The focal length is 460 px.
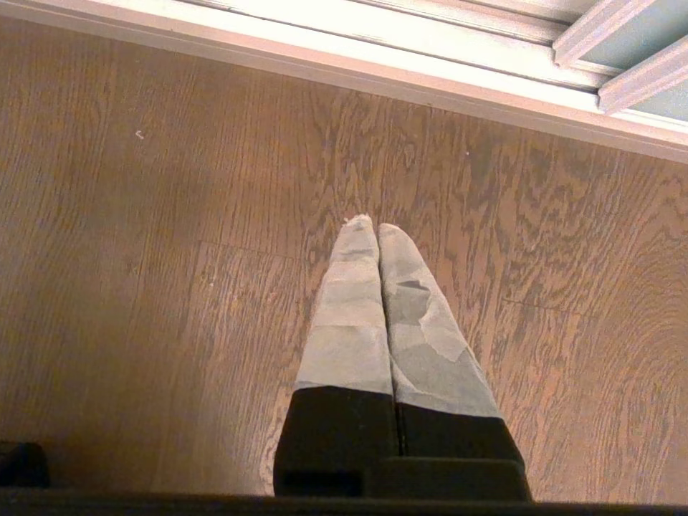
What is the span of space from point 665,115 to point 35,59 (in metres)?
0.75

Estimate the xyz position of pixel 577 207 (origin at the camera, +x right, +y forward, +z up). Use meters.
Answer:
(0.307, 0.614, 0.066)

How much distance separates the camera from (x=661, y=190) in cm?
62.2

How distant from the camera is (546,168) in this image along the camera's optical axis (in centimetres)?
60.9

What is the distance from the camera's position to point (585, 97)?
534mm

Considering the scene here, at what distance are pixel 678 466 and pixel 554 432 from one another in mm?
182

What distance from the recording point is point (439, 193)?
60.1cm

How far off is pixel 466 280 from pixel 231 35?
0.41 metres

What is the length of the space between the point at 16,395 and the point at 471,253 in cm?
61.0

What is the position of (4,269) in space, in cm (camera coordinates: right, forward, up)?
(-42.7, 56.3, -1.4)

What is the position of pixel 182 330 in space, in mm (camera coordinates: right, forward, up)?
(-207, 582, -93)

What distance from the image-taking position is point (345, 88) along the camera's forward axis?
0.59m

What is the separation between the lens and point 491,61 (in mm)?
526

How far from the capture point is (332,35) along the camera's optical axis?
20.26 inches

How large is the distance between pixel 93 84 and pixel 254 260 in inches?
11.77

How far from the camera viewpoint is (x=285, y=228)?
23.15 inches

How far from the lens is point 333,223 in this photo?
1.940 ft

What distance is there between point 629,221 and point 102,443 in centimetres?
74.9
